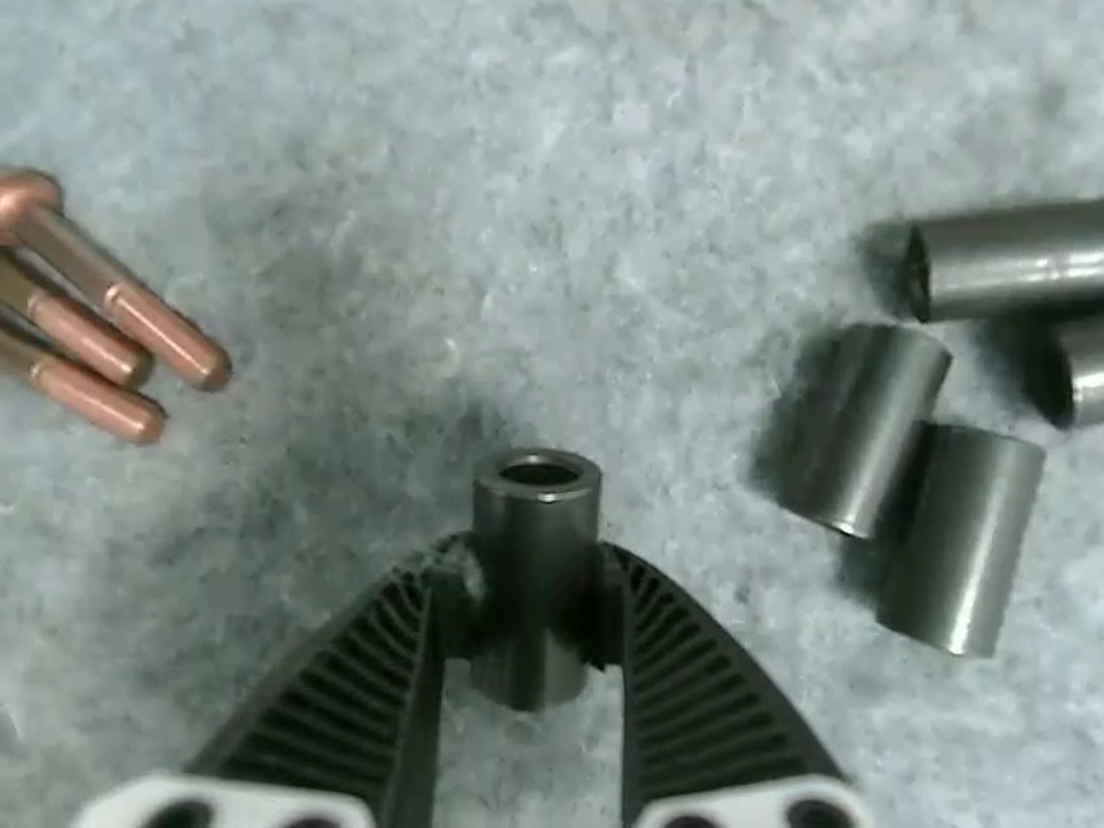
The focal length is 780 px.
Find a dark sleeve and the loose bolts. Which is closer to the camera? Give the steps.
Dark sleeve: at (537, 518), depth ≈ 10.5 cm
Loose bolts: at (112, 337), depth ≈ 17.5 cm
Comparison: 10.5 < 17.5
Answer: dark sleeve
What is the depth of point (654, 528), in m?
0.146
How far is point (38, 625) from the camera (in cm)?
17.0
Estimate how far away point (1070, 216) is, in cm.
12.7
